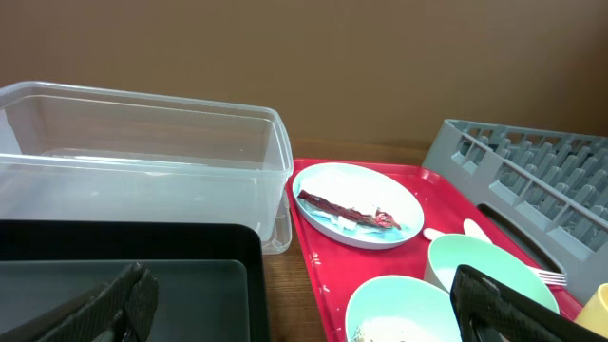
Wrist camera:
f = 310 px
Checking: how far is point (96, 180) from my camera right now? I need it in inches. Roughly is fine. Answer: 10
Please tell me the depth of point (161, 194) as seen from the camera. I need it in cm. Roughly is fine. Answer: 28
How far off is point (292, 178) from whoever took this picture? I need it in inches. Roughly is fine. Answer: 18
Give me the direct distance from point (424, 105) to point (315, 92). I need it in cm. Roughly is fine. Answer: 24
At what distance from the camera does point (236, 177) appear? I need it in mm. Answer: 279
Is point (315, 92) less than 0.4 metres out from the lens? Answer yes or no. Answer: no
